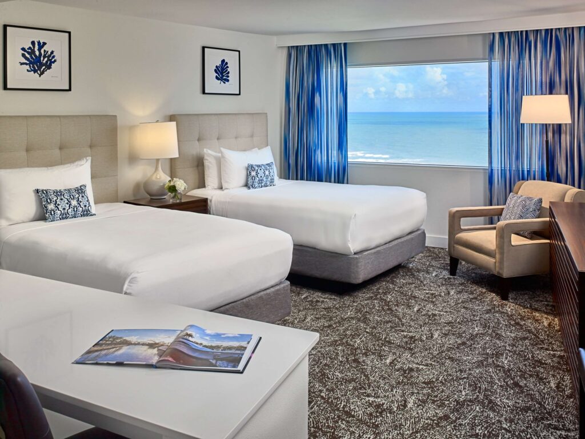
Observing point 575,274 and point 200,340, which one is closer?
point 200,340

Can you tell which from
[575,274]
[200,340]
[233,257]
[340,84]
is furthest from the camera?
[340,84]

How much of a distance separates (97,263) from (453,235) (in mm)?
3152

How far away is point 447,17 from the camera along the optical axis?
5.32 m

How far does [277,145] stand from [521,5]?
326 cm

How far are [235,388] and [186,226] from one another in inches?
104

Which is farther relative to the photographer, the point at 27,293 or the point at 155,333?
the point at 27,293

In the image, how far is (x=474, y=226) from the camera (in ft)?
18.4

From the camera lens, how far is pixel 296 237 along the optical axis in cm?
469

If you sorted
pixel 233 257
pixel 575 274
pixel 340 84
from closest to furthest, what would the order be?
pixel 575 274 → pixel 233 257 → pixel 340 84

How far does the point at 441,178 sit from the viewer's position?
6184 mm

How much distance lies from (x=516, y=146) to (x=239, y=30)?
3.12m

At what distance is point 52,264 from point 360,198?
255 cm

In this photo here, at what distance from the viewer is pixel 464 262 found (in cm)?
552

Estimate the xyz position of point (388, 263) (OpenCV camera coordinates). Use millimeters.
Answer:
(818, 371, 4852)

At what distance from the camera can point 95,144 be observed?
479 centimetres

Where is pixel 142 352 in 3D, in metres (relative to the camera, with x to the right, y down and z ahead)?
(-0.39, 0.34, 1.47)

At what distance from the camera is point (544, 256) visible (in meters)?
4.36

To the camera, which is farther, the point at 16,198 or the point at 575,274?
the point at 16,198

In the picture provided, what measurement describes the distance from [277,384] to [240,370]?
0.32 ft

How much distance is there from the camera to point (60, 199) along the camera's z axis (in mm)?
4020

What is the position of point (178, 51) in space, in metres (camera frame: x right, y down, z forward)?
(-1.12, -1.65, 5.63)

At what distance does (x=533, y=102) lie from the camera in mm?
4934
